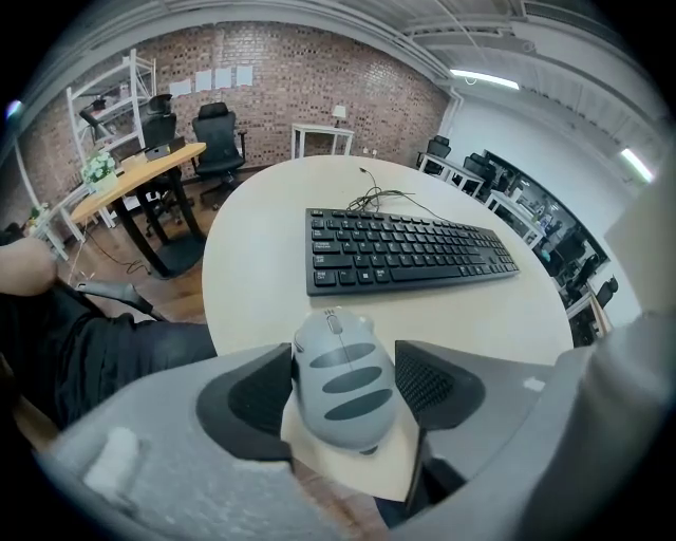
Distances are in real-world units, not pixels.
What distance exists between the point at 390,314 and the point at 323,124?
122.61 inches

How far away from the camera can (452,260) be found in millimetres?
197

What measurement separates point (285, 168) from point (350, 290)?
1.361 ft

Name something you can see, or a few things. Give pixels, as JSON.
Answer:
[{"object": "grey mouse", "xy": [342, 376]}]

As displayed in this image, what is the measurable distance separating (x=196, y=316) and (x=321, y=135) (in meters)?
2.982

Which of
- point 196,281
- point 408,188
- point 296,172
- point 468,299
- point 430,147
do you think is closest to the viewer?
point 468,299

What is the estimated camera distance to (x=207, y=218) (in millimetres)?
1248

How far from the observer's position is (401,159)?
3315 millimetres

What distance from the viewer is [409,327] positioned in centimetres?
14.5

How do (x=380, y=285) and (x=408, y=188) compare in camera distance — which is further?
(x=408, y=188)

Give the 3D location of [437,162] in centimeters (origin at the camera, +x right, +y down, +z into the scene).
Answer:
(140.6, -152.1, 190.8)

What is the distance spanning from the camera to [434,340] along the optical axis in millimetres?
138

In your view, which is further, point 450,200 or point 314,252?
point 450,200

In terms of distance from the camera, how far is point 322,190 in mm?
312

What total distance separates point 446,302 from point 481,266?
0.110 meters

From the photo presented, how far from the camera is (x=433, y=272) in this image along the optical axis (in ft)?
0.584

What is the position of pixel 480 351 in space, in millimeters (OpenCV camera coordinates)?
(155, 96, 134)

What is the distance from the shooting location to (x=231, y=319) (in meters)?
0.120
